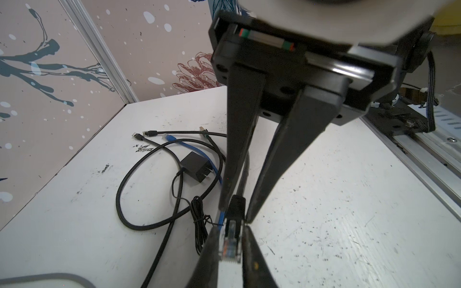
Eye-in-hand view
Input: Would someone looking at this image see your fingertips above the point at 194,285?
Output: Yes.
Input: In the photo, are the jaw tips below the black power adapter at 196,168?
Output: Yes.
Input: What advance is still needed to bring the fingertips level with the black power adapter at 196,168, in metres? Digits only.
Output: 0.175
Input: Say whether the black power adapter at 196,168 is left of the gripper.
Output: Yes.
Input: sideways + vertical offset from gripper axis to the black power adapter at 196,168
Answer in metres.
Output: 0.056 to the left, then 0.082 down
